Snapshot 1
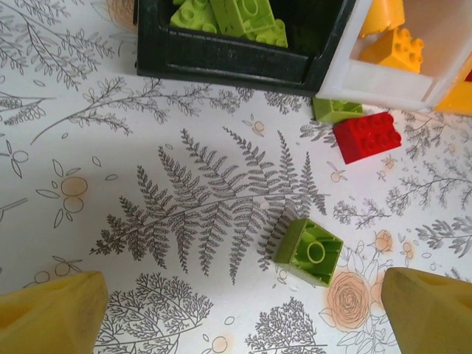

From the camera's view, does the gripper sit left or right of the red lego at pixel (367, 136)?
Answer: left
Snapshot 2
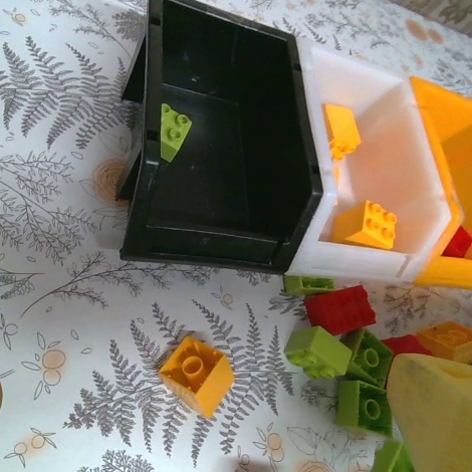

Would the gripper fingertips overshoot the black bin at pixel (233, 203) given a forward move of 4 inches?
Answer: no
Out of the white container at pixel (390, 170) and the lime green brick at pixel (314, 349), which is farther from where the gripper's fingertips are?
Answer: the white container
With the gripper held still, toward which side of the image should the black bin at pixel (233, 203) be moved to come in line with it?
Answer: left
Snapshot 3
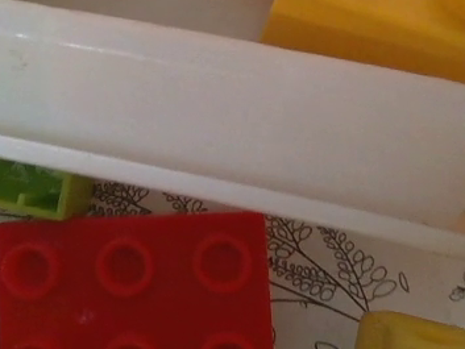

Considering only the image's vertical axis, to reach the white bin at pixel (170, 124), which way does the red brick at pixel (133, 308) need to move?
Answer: up
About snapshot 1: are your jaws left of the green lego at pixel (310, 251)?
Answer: yes
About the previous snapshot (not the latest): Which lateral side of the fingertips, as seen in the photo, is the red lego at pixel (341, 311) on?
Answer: right
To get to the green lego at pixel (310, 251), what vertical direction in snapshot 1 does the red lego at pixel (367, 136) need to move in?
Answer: down
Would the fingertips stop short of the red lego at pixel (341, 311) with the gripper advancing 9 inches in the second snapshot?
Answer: no
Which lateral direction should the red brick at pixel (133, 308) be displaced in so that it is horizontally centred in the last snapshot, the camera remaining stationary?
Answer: right
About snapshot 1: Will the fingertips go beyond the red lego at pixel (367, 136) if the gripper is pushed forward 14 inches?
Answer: yes
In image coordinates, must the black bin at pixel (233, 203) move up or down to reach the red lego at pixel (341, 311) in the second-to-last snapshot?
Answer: down
